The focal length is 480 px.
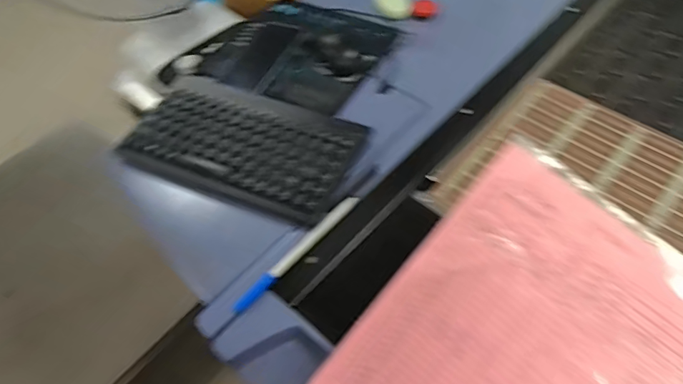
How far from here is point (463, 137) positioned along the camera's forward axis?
1.965 ft

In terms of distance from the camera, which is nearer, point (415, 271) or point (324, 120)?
point (415, 271)

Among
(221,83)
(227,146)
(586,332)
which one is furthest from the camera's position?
(221,83)

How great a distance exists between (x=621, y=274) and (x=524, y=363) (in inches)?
3.79

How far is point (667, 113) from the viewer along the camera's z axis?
1.865ft

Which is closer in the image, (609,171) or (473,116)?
(609,171)

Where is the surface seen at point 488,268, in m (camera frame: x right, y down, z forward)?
(0.111, 0.058, 0.351)

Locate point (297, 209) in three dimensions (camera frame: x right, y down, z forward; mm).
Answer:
(-47, 20, 551)

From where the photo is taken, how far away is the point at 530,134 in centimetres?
58.0

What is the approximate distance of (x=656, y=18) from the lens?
2.219 ft

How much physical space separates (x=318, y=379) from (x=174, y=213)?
1.127 feet

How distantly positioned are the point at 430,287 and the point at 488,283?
4.4 cm

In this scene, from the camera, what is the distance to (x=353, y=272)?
535mm

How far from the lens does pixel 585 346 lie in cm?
32.4

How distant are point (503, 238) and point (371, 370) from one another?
13.9 cm

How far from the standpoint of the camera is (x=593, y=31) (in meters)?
0.675

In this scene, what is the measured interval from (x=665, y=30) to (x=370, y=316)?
641 mm

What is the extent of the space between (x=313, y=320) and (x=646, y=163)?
0.420 m

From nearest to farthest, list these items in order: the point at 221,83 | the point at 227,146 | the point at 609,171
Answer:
the point at 609,171, the point at 227,146, the point at 221,83

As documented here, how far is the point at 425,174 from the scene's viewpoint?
0.575 m

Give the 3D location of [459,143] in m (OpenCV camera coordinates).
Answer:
(0.149, -0.061, 0.594)

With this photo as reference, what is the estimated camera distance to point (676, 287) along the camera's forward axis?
0.314 m

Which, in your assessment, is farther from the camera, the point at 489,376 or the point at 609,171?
the point at 609,171
